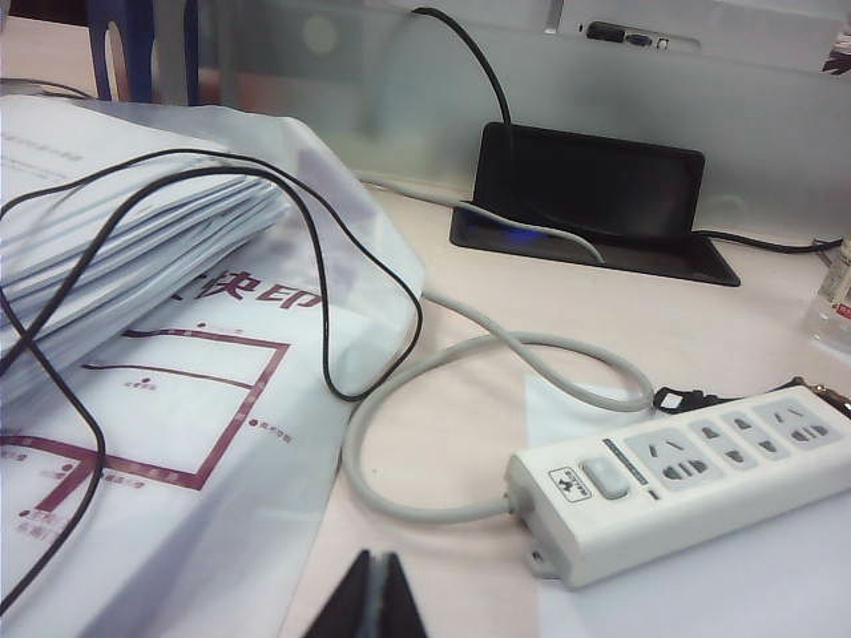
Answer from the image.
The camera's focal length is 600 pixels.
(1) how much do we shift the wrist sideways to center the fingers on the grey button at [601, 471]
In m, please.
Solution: 0.082 meters right
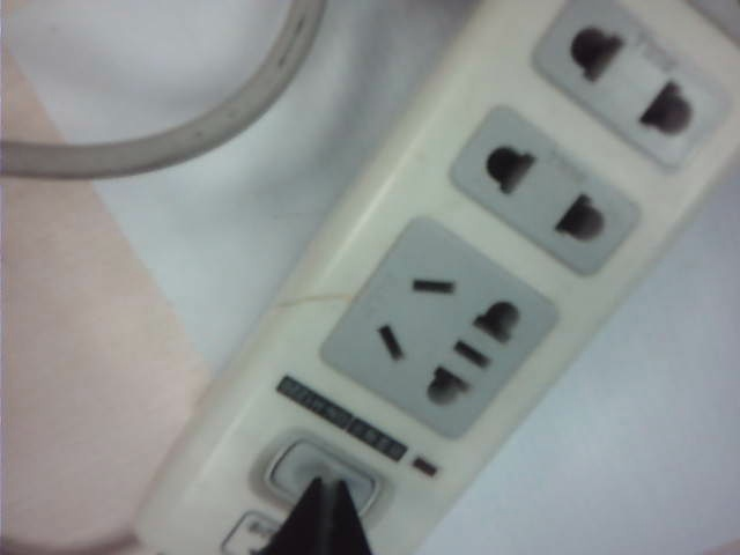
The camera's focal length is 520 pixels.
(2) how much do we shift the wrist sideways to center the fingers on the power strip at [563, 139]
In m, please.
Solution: 0.041 meters right
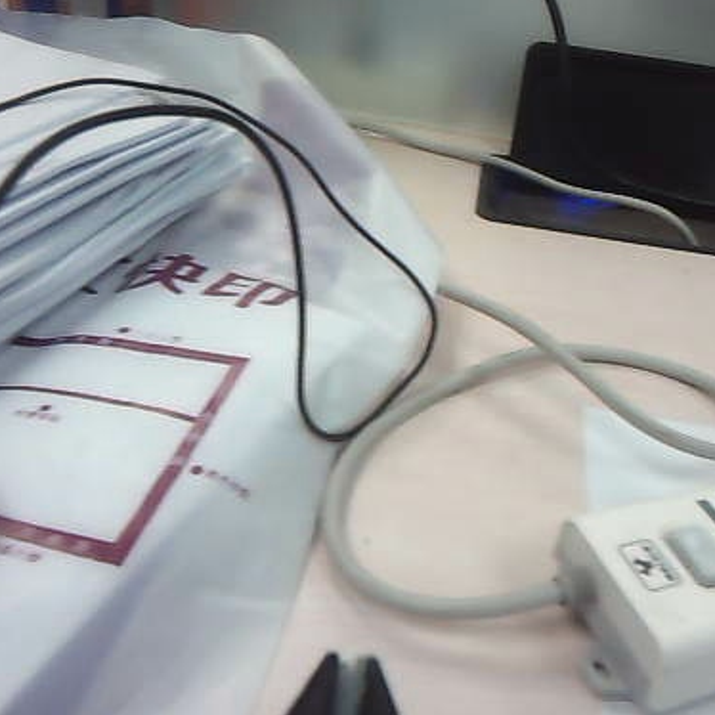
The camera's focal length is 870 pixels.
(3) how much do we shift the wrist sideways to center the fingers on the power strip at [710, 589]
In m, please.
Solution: 0.090 meters right
